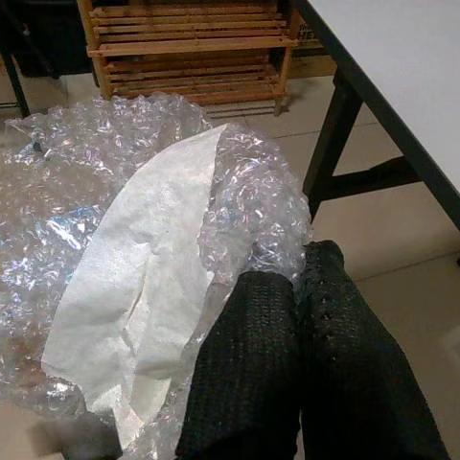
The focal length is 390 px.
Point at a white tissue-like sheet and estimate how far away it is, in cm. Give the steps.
Pixel: (131, 302)
Opposite edges: (87, 407), (207, 131)
Span in the image = √((207 − 87)² + (407 − 131)²) = 301 px
Physical span ≈ 8.7 cm
Distance from the camera = focal length × physical span / span in the image = 390 × 8.7 / 301 = 11.3 cm
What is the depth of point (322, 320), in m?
0.066
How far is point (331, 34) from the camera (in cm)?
32.4
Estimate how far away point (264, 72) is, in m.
1.286
